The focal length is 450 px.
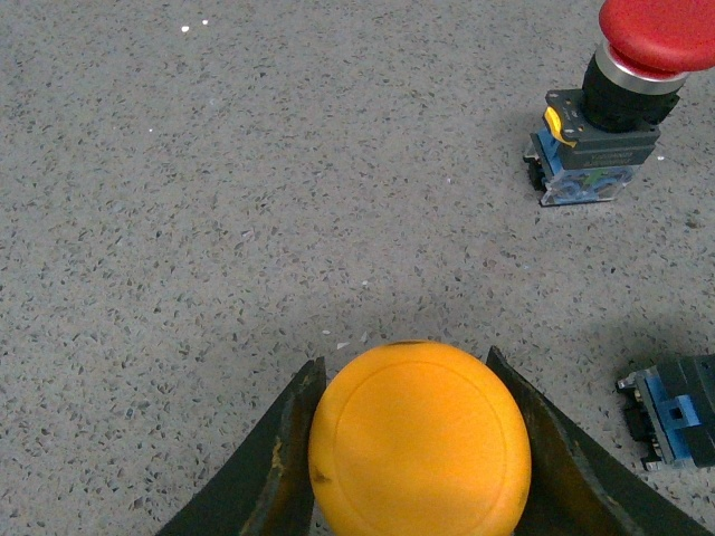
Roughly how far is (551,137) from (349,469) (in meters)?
0.16

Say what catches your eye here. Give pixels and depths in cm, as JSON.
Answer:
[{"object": "round yellow cap", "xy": [419, 441], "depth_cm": 7.3}]

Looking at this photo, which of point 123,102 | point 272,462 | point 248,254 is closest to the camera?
point 272,462

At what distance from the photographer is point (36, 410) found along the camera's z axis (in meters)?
0.15

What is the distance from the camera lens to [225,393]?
152 millimetres

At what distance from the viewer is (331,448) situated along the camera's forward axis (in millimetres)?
74

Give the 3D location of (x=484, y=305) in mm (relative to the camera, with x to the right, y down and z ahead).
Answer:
(48, 12, 168)

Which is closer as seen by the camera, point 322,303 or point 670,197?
point 322,303

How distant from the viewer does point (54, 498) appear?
0.446ft

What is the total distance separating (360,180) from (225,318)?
8.2 cm

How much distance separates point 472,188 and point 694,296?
0.312 feet

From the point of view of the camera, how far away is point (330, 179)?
196 millimetres

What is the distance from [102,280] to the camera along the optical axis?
0.563 feet

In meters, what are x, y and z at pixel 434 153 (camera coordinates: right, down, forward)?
(0.035, -0.055, 0.203)

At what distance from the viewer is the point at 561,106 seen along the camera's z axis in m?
0.16

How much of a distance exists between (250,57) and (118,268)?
5.24 inches

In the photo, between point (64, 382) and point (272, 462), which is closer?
point (272, 462)

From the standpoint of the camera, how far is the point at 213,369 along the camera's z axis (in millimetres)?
155
